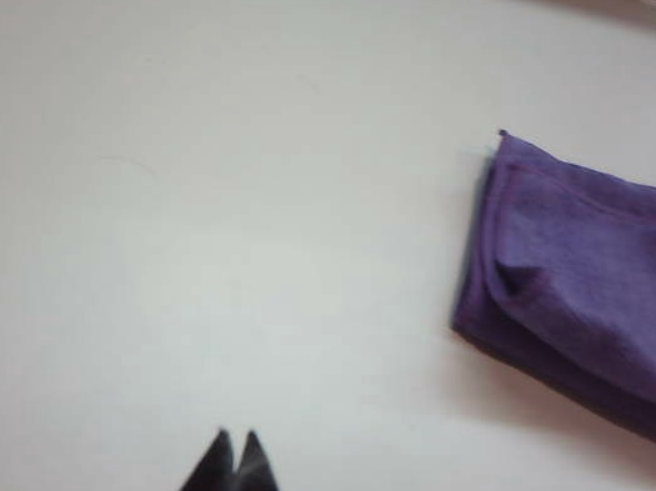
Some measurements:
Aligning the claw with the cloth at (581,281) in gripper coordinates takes 5.7 in to the right and 2.9 in down.
